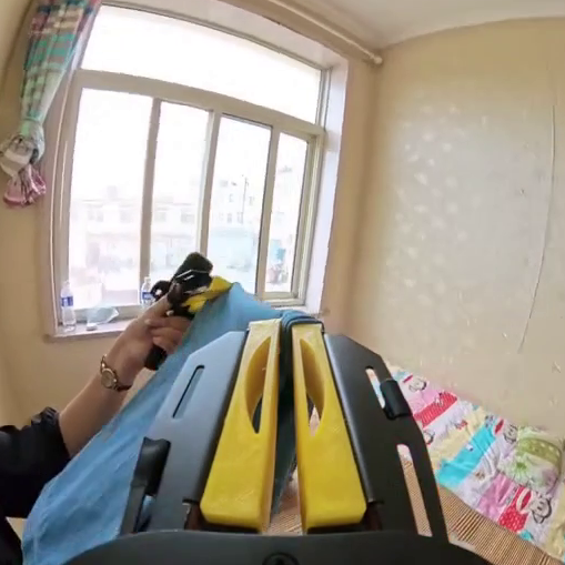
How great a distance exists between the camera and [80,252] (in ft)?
5.966

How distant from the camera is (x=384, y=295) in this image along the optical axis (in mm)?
2638

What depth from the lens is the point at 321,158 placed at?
9.083ft

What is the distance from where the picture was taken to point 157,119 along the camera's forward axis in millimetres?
1971

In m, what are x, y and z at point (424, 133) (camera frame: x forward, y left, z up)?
(2.261, -1.139, 1.233)

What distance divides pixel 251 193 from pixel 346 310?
4.609 ft

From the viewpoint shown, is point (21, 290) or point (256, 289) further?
point (256, 289)

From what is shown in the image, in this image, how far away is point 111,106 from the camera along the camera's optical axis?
69.89 inches

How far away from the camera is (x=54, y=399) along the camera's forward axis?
5.424 feet

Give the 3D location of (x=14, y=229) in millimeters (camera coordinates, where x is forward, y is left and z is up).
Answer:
(1392, 1523, 366)

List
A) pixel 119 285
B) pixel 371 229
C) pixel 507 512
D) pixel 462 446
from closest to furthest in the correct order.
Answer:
1. pixel 507 512
2. pixel 462 446
3. pixel 119 285
4. pixel 371 229

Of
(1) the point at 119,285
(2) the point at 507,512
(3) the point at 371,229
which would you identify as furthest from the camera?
(3) the point at 371,229

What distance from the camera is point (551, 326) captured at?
4.952 feet

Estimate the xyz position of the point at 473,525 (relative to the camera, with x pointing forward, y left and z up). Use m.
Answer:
(0.901, -0.827, -0.986)

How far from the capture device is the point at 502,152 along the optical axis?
5.778 ft

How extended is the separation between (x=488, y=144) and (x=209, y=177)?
2.040 metres

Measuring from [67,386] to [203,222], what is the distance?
1.521 metres

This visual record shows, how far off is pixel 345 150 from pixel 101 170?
1.973 meters

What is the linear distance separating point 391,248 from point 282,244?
37.37 inches

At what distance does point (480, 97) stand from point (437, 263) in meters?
1.328

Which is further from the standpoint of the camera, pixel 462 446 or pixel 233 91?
pixel 233 91

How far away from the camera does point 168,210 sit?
2.144 meters

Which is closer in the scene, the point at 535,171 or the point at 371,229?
the point at 535,171
